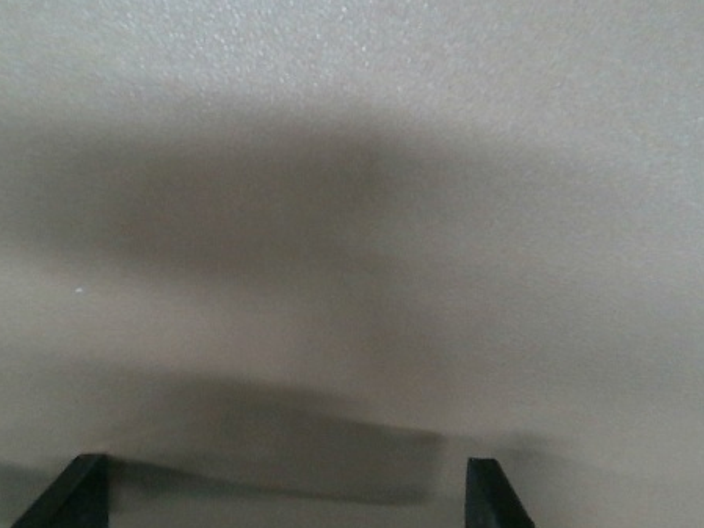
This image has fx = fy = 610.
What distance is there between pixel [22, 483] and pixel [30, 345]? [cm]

Approx. 3.5 cm.

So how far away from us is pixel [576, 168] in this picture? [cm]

Approx. 13.8 cm.

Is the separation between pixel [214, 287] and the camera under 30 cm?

Yes.

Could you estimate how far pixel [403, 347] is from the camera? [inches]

Approx. 5.7 in.

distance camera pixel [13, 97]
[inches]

Approx. 4.6 in.

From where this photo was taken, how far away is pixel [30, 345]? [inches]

Approx. 5.2 in.

